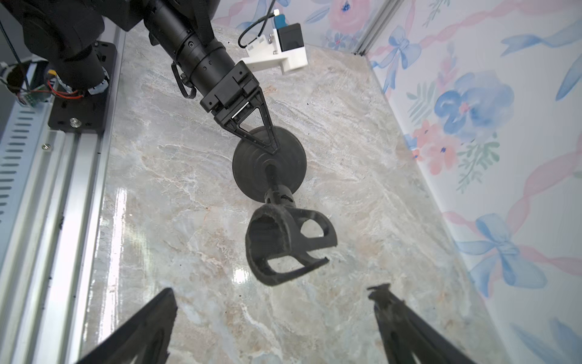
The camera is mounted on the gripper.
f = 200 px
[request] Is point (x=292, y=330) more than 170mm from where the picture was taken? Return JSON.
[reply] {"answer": true}
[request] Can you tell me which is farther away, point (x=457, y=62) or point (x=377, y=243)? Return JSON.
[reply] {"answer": "point (x=457, y=62)"}
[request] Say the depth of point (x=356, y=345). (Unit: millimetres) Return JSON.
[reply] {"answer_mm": 337}
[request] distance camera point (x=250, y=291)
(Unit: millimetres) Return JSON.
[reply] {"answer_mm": 319}
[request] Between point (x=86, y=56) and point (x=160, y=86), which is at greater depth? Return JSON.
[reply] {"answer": "point (x=160, y=86)"}
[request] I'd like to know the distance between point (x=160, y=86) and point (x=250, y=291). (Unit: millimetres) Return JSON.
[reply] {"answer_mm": 404}
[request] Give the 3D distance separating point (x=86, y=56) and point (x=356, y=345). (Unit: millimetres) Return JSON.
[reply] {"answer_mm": 610}
